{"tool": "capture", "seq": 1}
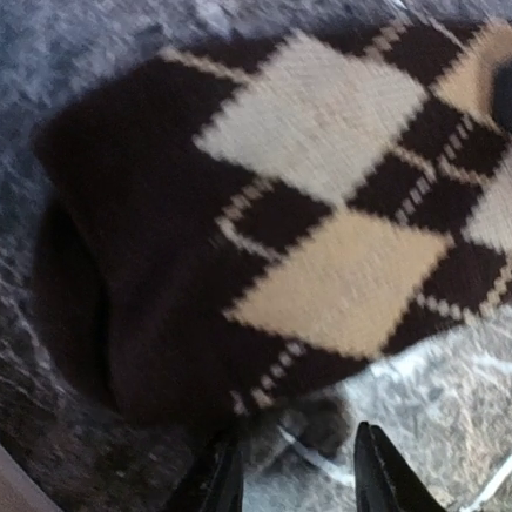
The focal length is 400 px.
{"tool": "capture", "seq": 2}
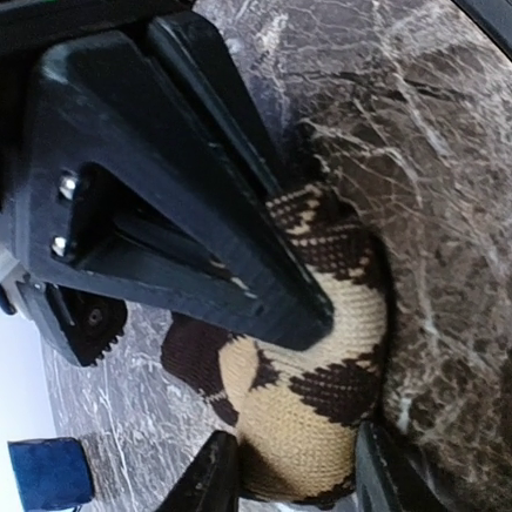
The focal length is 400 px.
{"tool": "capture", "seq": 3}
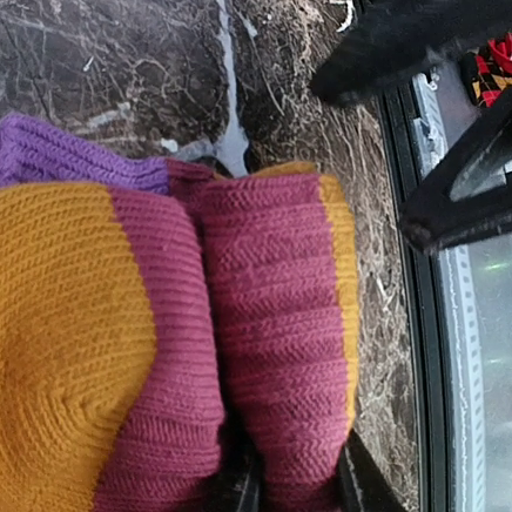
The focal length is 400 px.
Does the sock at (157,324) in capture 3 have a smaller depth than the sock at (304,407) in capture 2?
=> Yes.
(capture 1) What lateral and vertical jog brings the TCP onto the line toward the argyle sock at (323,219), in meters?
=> right 0.005, up 0.053
